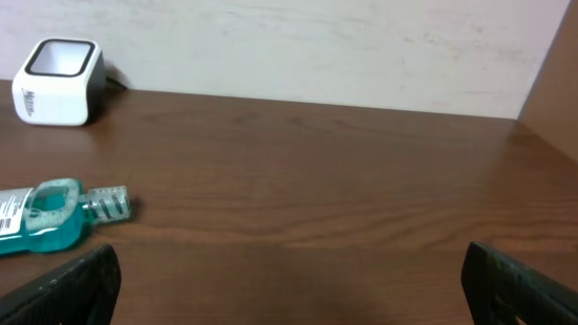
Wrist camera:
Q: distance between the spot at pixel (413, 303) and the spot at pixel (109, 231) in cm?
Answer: 27.1 centimetres
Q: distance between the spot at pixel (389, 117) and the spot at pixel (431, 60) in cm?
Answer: 12.1 centimetres
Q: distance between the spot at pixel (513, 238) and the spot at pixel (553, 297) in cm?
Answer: 35.2 centimetres
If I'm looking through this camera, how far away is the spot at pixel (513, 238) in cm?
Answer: 36.1 centimetres
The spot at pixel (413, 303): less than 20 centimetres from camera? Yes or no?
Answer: no
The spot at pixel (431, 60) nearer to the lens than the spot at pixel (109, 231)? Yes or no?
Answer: no
